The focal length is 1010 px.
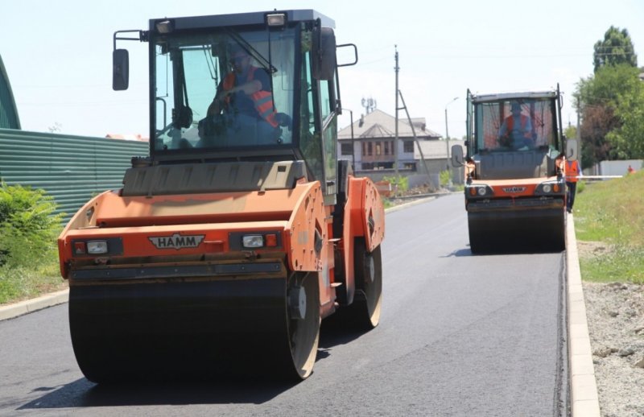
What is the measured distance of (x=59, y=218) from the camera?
16953 millimetres

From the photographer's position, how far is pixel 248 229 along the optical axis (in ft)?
22.9

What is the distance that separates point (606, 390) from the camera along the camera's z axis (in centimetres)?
713

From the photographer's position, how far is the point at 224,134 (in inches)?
335

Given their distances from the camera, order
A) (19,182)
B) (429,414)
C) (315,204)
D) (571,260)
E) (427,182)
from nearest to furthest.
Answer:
(429,414) < (315,204) < (571,260) < (19,182) < (427,182)

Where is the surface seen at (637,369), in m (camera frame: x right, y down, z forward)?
(2.41, 1.24, 7.76)

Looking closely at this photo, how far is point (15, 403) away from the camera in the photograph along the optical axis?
7.20m

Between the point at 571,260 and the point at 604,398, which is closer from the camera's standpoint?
the point at 604,398

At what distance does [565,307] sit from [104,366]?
18.5 ft

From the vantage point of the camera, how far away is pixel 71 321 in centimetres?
723

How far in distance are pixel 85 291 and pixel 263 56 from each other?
8.55 feet

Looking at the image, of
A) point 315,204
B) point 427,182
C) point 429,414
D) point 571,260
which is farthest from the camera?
point 427,182

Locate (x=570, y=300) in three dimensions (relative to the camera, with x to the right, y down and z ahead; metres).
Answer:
(2.73, 1.01, 11.16)

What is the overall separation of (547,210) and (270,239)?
1140 centimetres

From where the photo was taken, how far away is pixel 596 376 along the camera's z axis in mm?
7648

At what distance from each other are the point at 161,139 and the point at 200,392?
7.87 feet

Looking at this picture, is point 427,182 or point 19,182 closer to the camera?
point 19,182

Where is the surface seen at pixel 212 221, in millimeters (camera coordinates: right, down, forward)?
(-797, 97, 7410)

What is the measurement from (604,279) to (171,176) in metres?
7.33

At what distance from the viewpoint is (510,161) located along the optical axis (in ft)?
61.6

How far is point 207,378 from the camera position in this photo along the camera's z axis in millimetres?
7812

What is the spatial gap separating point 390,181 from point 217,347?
57055mm

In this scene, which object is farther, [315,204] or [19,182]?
[19,182]
